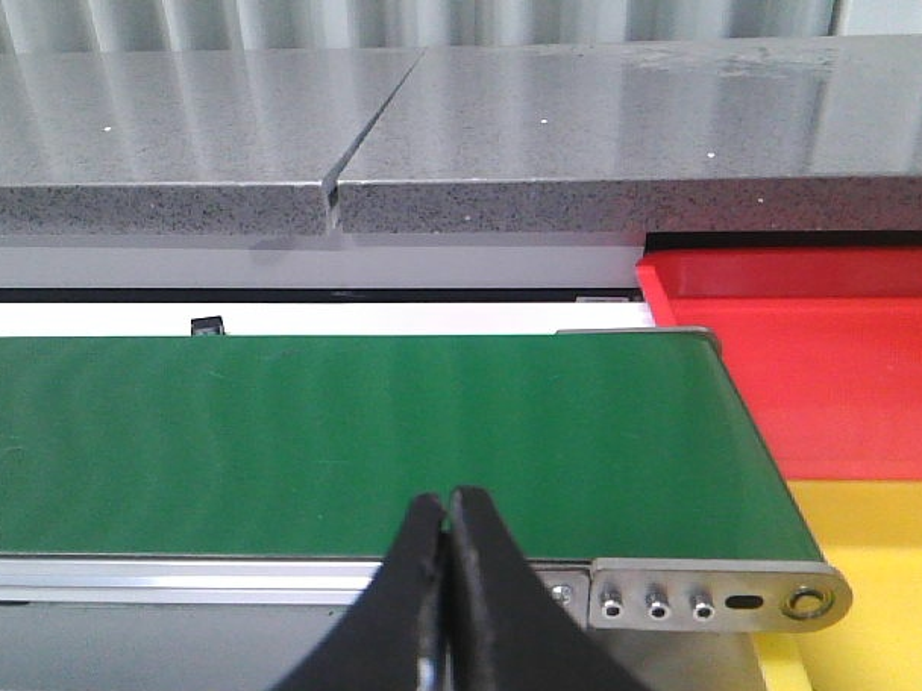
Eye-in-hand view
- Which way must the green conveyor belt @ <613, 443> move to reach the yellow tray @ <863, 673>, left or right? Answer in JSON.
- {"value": "right"}
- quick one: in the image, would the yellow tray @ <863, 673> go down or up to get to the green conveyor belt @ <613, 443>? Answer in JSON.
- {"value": "up"}
